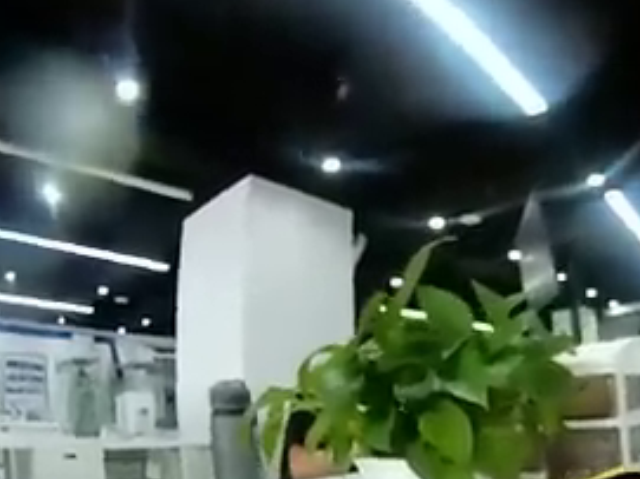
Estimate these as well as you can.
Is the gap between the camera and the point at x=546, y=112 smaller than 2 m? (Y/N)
N

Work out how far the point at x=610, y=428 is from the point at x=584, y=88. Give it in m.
2.8

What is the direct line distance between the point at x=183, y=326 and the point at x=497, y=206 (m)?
2.8

